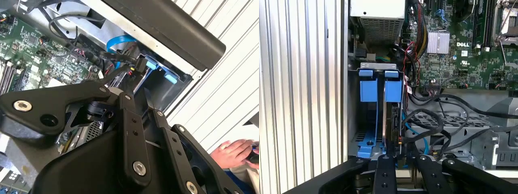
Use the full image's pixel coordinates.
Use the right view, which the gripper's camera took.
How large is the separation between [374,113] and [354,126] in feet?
0.331

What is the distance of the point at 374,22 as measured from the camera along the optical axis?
0.642 feet

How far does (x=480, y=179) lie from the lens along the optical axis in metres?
0.079

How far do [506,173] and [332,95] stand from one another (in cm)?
32.9

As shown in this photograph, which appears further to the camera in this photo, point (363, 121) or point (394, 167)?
point (363, 121)

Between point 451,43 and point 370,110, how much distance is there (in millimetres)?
221

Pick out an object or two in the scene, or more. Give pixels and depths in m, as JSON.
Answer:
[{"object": "silver-grey disk", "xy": [391, 121], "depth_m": 0.210}]

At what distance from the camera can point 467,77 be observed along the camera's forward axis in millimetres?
341

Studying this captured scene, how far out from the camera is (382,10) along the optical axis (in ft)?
0.591

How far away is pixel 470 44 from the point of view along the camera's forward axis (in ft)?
1.091

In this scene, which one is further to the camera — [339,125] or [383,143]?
[339,125]

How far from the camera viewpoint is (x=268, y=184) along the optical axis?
1.185 ft

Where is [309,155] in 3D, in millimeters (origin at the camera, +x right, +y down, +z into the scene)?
(-178, 129, 361)

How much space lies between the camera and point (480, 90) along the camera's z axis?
0.357 m

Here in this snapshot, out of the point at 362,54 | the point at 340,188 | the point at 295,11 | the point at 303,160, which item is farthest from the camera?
the point at 303,160

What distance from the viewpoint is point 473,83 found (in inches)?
13.54

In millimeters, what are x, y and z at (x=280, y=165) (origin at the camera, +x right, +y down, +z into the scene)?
(-244, 150, 359)

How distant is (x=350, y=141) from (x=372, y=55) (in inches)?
5.14
